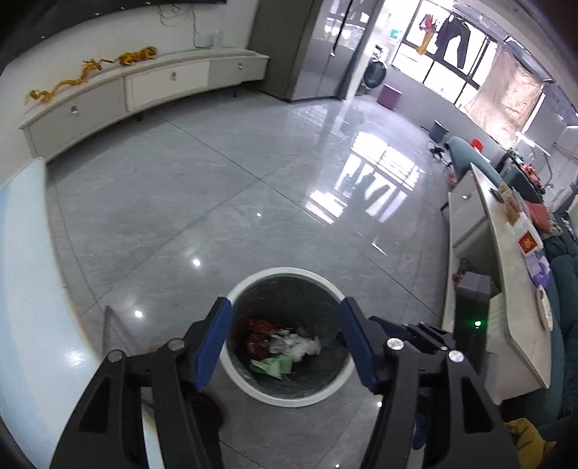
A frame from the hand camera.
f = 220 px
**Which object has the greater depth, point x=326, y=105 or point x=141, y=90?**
point x=326, y=105

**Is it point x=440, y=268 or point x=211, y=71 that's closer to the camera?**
point x=440, y=268

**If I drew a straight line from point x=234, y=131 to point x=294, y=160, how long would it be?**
about 405 millimeters

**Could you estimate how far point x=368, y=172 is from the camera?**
about 1236 millimeters

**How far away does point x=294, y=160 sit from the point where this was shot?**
about 1099 millimeters

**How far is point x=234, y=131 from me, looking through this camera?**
about 1143 millimeters

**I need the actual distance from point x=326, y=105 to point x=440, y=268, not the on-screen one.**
about 1798 millimeters

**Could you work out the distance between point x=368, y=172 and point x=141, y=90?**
about 1456 millimeters

